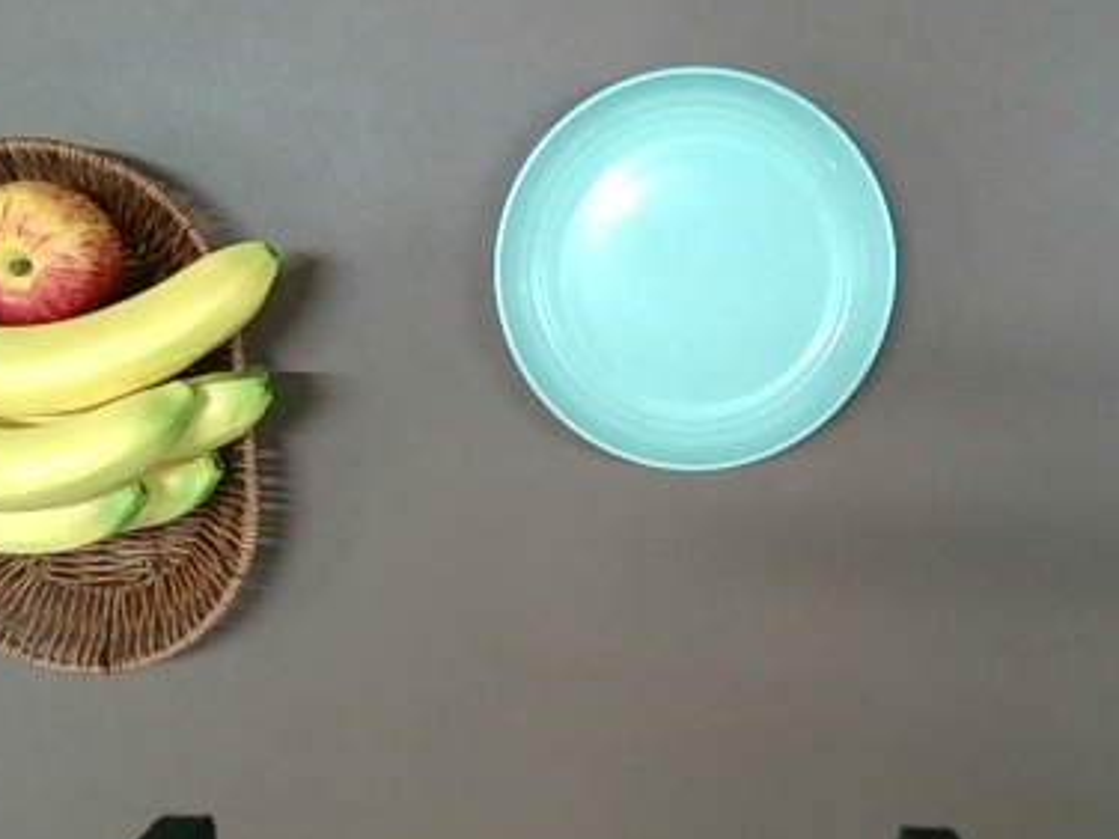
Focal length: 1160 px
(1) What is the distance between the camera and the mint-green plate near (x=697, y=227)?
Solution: 0.589 m.
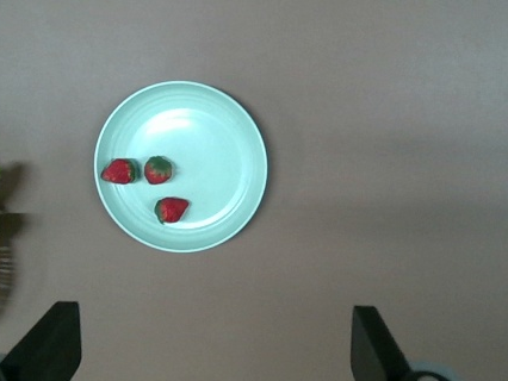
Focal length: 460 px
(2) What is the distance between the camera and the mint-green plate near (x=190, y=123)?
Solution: 0.546 m.
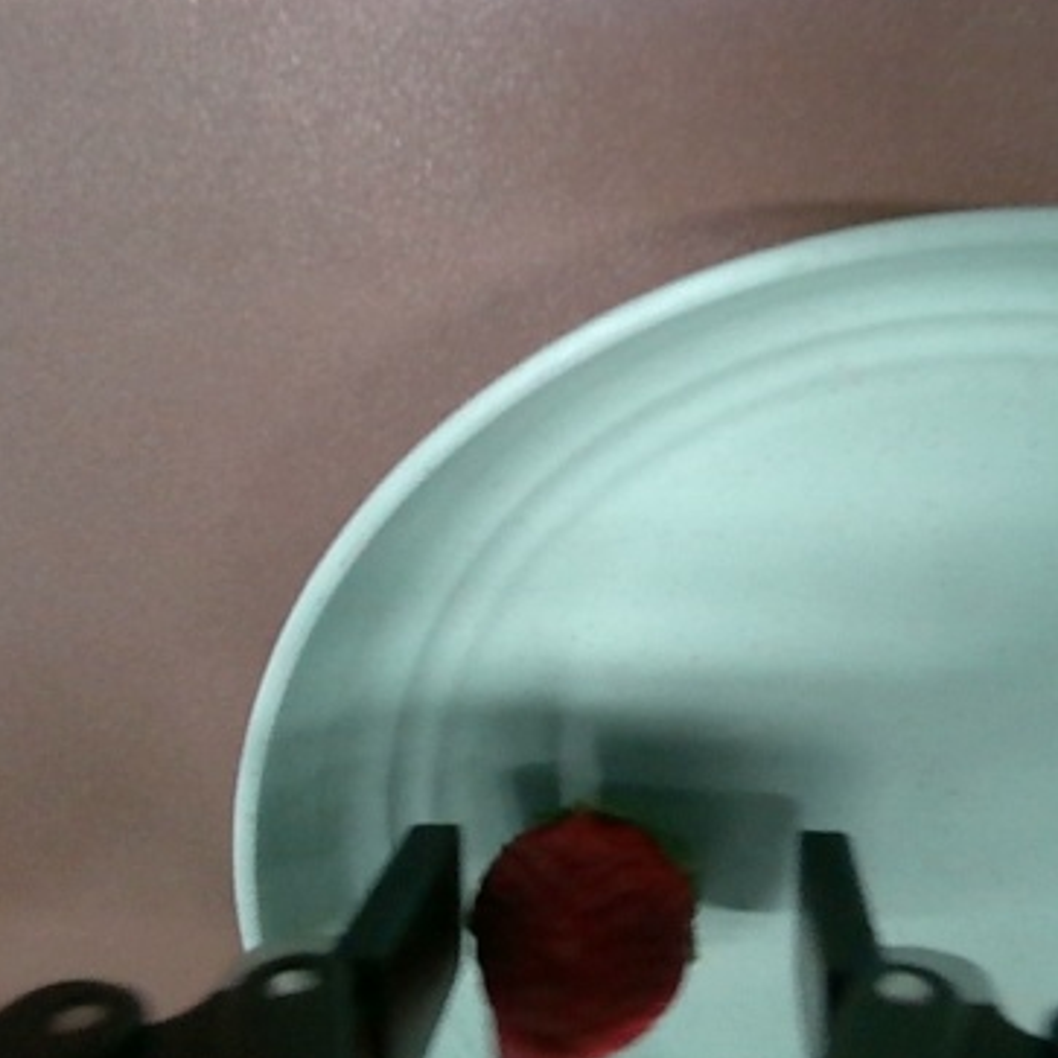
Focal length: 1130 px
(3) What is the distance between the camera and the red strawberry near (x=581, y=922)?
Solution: 0.143 m.
